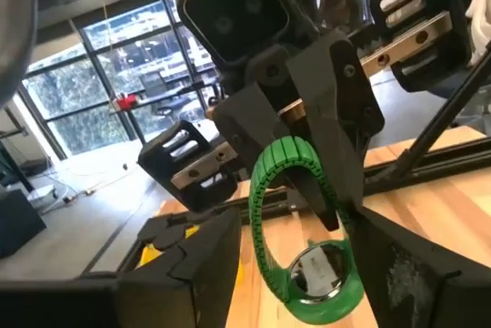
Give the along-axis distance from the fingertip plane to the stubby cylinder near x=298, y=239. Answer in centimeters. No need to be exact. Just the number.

32

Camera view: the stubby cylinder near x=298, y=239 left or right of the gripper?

right

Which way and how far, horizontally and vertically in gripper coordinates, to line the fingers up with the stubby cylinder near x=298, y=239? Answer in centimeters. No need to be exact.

right 3, then down 22

